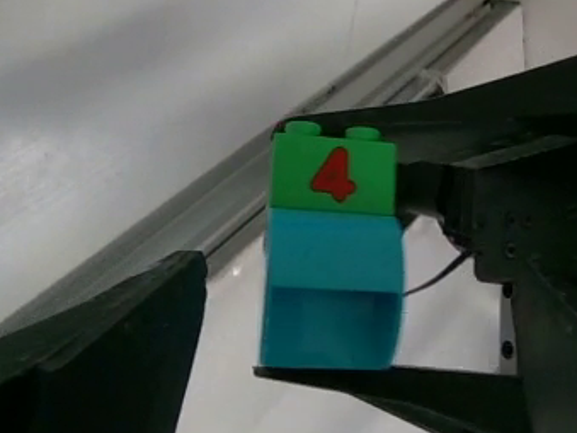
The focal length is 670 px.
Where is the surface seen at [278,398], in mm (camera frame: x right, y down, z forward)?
(-7, 147, 555)

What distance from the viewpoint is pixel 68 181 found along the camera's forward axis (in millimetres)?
368

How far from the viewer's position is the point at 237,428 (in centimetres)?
52.2

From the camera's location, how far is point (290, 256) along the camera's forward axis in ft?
0.52

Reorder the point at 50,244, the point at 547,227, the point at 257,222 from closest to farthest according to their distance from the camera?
the point at 547,227 → the point at 50,244 → the point at 257,222

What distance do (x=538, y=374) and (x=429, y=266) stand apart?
1.992 feet

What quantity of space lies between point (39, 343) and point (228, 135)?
358mm

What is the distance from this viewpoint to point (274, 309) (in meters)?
0.16

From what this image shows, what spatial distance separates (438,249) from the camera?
0.72m

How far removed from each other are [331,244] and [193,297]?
0.03 m

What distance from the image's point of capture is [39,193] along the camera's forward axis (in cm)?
35.8

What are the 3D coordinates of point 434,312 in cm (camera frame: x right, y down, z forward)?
(16.6, 10.9, 74.8)

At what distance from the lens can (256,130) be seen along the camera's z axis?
1.532 ft

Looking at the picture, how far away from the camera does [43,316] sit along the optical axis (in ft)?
1.24

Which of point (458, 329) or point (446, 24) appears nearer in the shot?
point (446, 24)

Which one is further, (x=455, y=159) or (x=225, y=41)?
(x=225, y=41)

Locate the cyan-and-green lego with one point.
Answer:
[332,275]

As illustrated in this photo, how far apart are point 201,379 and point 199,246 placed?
0.305 feet
